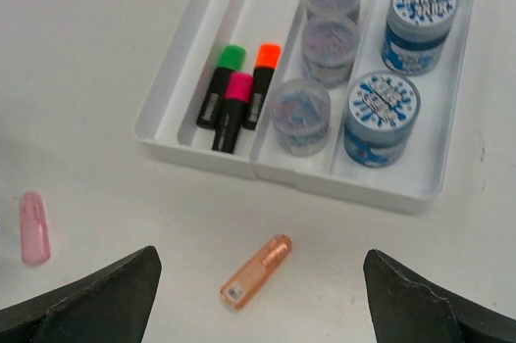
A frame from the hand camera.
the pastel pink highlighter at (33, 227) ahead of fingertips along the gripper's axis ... 17 centimetres
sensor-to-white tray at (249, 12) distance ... 48 centimetres
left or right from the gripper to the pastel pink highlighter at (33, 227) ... left
